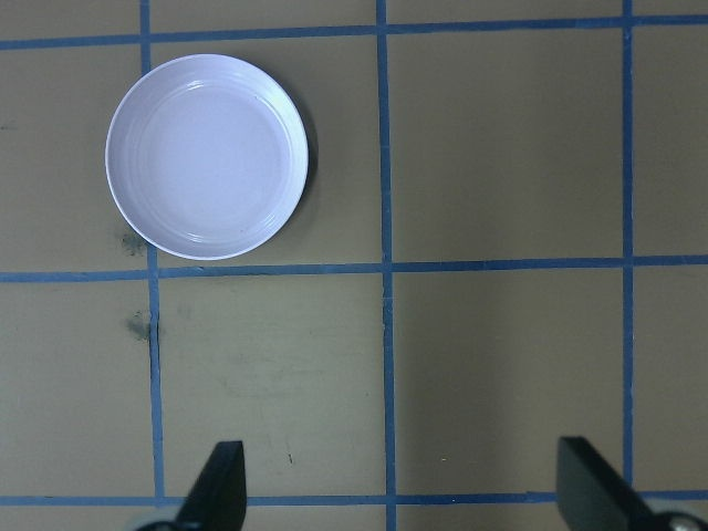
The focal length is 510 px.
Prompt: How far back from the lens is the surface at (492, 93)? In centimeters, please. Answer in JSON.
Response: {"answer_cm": 50.9}

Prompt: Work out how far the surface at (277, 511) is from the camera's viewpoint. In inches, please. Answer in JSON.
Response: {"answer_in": 20.7}

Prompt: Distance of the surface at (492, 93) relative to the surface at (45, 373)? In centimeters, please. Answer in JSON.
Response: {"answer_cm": 54.0}

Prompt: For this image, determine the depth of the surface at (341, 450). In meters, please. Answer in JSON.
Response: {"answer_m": 0.522}

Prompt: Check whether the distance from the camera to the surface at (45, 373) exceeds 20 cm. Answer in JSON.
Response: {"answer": true}

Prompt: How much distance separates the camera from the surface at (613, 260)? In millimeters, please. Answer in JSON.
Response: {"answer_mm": 509}

